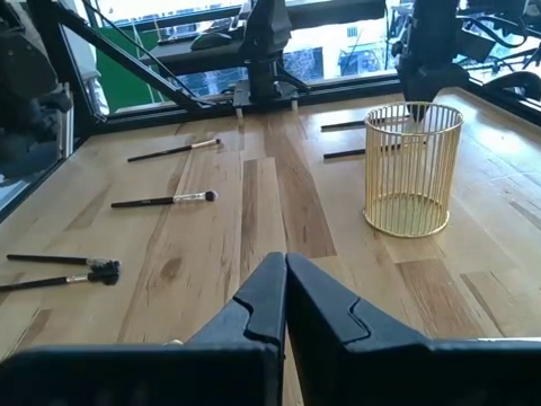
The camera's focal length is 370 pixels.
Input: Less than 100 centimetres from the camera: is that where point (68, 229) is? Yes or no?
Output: yes
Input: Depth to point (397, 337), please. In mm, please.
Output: approx. 60 millimetres
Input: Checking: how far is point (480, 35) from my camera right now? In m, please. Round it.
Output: approx. 0.50 metres
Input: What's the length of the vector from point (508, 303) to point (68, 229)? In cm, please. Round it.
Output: approx. 44 centimetres
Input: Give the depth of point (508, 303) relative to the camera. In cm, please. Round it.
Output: approx. 26 centimetres
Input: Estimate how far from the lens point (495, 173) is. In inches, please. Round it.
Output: approx. 16 inches
